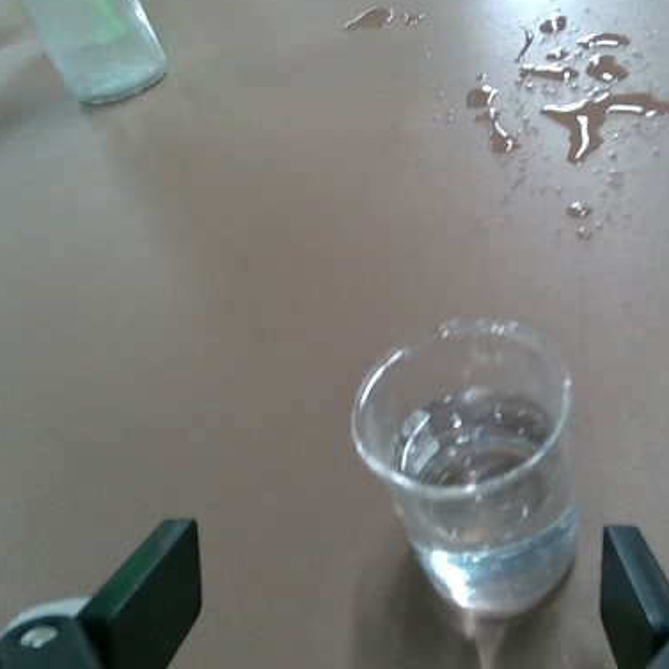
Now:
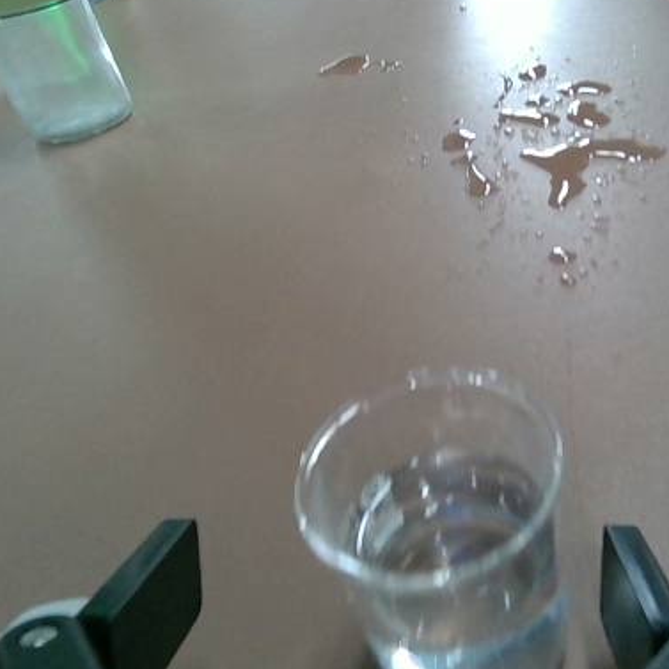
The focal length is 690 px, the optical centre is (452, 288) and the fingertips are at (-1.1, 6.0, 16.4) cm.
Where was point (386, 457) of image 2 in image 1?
[423, 395]
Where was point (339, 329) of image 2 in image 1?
[377, 283]
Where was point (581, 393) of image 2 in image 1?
[593, 339]
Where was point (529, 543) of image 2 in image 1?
[543, 460]
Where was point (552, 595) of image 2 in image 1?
[562, 509]
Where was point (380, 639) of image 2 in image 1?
[421, 541]
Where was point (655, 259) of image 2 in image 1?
[665, 213]
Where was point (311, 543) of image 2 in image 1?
[367, 462]
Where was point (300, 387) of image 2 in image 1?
[346, 336]
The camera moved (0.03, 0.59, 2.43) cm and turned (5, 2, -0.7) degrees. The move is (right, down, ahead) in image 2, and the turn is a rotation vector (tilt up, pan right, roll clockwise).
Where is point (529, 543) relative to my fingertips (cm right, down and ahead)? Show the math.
Same point in image 1: (543, 460)
Lens distortion: small, but the shift is too small to rely on once the turn is undone
Estimated depth: about 15.3 cm
Right of the camera = (x - centre x) * depth / focal length = (529 - 452) * 15.3 / 690 = 1.7 cm
Down from the camera = (y - centre y) * depth / focal length = (543 - 288) * 15.3 / 690 = 5.7 cm
From the fingertips = (right, down, depth) - fingertips = (1.7, 5.7, 15.3) - (-1.1, 6.0, 16.4) = (2.8, -0.3, -1.1) cm
Between the fingers? maybe
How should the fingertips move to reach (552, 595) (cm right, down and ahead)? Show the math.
Same point in image 1: (562, 509)
Lens distortion: small
Corrected for the turn = (562, 509) rotated by (-5, -2, 0.7) degrees = (537, 577)
Shift in y = 577 - 595 = -18 px
Pixels from centre = 577 - 288 = 289 px
Depth = (focal length * move down - pixels from centre * move ahead) / shift = (690 * 0.59 - 289 * 2.43) / (-18) = (407.1 - 702.27) / (-18) = -295.17 / (-18) = 16.4 cm
Right of the camera = (x - centre x) * depth / focal length = (552 - 452) * 16.4 / 690 = 2.4 cm
Down from the camera = (y - centre y) * depth / focal length = (595 - 288) * 16.4 / 690 = 7.3 cm
From the fingertips = (right, down, depth) - fingertips = (2.4, 7.3, 16.4) - (-1.1, 6.0, 16.4) = (3.5, 1.3, 0.0) cm
Between the fingers? maybe
